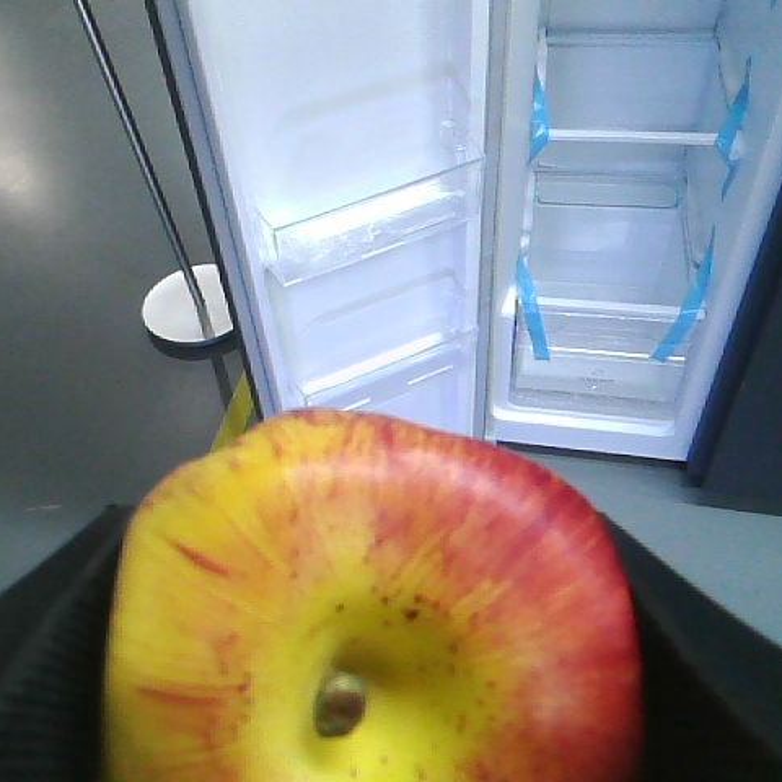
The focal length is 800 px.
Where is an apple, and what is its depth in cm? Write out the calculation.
Pixel: (359, 595)
Edges: (116, 595), (629, 595)
Apparent size = 629 − 116 = 513 px
True size ≈ 5.7 cm
Depth = focal length × true size / apparent size = 800 × 5.7 / 513 = 8.9 cm
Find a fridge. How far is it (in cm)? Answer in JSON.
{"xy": [489, 210], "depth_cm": 106.7}
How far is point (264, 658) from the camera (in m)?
0.086
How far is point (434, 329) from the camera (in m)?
1.187
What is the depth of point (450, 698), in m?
0.089
